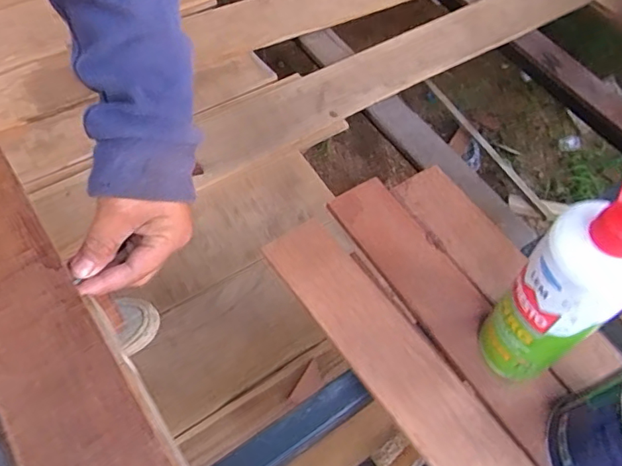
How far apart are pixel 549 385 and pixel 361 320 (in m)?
0.17

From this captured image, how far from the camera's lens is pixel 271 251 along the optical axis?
19.27 inches

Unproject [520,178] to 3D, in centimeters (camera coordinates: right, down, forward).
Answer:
(77.5, -20.2, 187.8)

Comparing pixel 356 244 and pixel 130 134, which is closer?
pixel 130 134

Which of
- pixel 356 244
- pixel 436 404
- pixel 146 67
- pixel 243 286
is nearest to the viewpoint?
pixel 146 67

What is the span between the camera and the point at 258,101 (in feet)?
3.81

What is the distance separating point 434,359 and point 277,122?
2.606 feet

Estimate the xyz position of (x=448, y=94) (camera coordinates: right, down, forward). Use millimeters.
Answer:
(574, -577, 2133)

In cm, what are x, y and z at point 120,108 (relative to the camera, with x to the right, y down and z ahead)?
(-12.9, -8.5, 36.3)

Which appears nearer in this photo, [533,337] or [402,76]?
[533,337]

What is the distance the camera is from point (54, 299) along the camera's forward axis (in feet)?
1.13

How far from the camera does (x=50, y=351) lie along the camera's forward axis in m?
0.33

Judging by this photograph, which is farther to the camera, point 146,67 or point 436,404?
point 436,404

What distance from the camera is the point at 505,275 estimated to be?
0.48m

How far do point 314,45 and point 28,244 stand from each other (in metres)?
1.07

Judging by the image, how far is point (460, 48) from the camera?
119.0 cm

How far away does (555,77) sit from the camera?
1.24 meters

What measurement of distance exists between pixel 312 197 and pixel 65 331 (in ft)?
2.31

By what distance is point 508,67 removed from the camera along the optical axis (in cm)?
221.0

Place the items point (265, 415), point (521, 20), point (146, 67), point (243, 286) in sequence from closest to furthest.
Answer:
point (146, 67), point (265, 415), point (243, 286), point (521, 20)

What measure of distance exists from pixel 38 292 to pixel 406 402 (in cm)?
28.1

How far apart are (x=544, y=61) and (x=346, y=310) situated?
109.9 cm

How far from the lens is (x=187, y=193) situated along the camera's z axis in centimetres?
39.9
